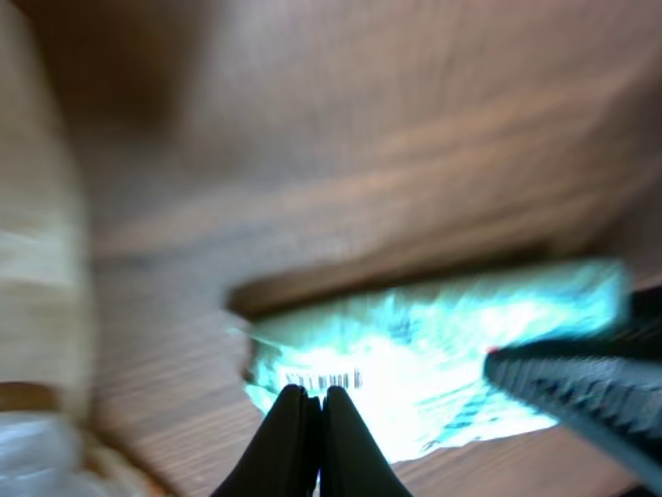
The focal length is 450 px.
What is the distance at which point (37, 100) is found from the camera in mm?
88

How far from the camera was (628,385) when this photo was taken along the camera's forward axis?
0.15 metres

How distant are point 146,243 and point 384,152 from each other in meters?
0.07

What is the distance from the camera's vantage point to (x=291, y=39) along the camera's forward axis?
9.9 centimetres

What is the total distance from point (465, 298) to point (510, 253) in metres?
0.03

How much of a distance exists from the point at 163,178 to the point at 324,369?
7.2 centimetres

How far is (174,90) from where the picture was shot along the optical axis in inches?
3.79

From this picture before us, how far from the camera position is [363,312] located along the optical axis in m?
0.14

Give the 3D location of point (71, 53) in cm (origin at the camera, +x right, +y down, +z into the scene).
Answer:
(-5.2, -3.9, 8.6)

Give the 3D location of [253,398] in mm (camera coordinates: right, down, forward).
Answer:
(-28, 53, 156)

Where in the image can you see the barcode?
(322, 380)

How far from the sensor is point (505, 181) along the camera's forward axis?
144 mm

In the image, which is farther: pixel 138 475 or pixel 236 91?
pixel 138 475

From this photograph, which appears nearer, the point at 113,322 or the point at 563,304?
the point at 113,322

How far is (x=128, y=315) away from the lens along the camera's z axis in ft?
0.40

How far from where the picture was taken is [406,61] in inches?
4.37

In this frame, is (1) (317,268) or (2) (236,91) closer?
(2) (236,91)
